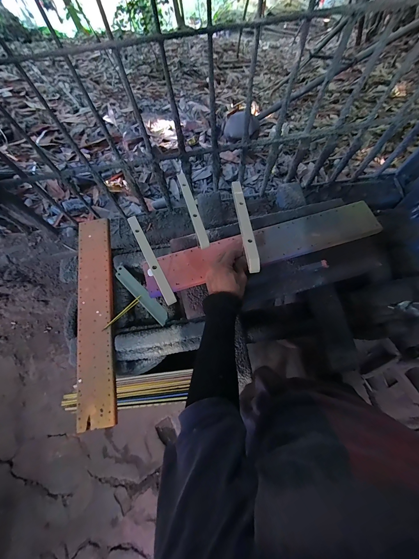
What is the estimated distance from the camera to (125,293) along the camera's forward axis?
702 millimetres

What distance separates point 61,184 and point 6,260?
761 mm

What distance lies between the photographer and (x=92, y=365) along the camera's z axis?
61.1 centimetres

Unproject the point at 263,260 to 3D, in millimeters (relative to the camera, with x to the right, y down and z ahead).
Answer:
(118, -41, 553)

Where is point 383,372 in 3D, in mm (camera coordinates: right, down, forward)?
(889, 473, 1283)

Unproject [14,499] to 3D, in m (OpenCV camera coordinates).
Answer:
(-0.973, 1.100, 1.256)

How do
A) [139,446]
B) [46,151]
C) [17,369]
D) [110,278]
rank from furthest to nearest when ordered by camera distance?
1. [46,151]
2. [17,369]
3. [139,446]
4. [110,278]

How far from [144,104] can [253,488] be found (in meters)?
2.763

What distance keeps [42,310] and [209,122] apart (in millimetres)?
2015

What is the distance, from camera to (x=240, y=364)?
0.545m

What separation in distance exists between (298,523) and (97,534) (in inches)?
61.79

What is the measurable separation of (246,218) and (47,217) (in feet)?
5.645

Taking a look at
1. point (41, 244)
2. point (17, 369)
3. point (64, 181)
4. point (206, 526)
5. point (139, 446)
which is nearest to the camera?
point (206, 526)

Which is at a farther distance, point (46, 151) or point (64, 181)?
point (46, 151)

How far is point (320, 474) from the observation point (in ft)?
0.685

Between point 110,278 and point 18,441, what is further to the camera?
point 18,441

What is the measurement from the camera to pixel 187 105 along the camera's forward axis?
2388mm

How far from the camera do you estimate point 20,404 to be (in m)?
1.395

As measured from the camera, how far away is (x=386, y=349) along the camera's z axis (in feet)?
4.251

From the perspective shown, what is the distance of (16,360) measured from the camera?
1.481 metres

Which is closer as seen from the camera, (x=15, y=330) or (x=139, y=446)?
(x=139, y=446)

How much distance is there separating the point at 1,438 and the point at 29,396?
23.7 centimetres

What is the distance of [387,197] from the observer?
44.93 inches
